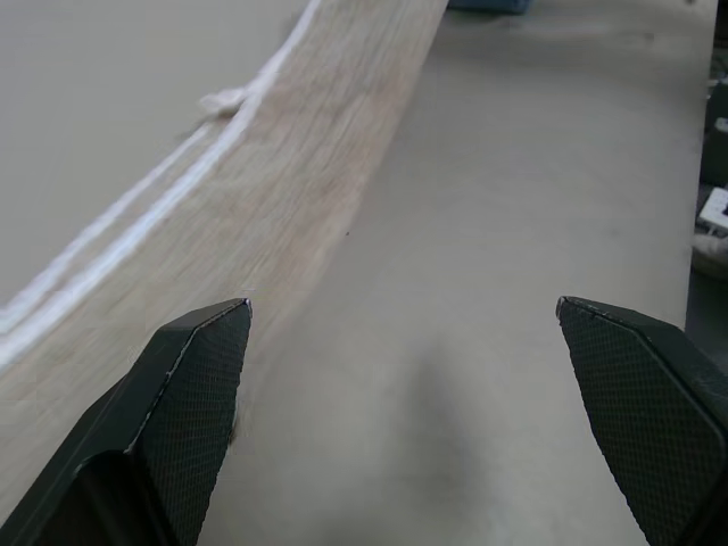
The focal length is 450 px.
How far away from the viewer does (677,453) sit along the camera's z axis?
0.063m

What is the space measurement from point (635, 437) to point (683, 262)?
0.470 feet

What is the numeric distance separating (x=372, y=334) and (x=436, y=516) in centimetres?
6.1

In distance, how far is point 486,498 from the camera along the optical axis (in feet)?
0.413

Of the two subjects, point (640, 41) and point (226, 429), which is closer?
point (226, 429)

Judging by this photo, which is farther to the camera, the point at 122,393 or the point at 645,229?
the point at 645,229

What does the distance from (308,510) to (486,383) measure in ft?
0.222

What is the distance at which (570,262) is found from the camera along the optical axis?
0.182m

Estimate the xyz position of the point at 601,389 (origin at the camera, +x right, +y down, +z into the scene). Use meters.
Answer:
(0.045, 0.022, 0.085)

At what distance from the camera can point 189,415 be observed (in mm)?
69

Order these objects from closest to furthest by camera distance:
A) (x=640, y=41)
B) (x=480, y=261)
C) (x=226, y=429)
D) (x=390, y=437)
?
(x=226, y=429) < (x=390, y=437) < (x=480, y=261) < (x=640, y=41)

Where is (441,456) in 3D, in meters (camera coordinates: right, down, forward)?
(0.023, 0.054, 0.134)

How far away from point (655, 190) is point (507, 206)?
0.246ft

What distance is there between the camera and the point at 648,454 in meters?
0.070

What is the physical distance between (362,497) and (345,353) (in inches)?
1.83

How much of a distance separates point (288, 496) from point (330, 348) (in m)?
0.049

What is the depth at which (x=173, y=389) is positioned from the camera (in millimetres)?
65

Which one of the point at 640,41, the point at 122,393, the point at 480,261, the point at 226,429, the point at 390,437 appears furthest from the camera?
the point at 640,41

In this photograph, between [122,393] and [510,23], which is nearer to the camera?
[122,393]

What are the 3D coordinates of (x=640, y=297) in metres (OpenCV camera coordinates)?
(0.106, 0.009, 0.170)

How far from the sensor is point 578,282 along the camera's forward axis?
0.575 feet

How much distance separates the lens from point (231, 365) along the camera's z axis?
9.1 cm

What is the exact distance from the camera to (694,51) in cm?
30.5
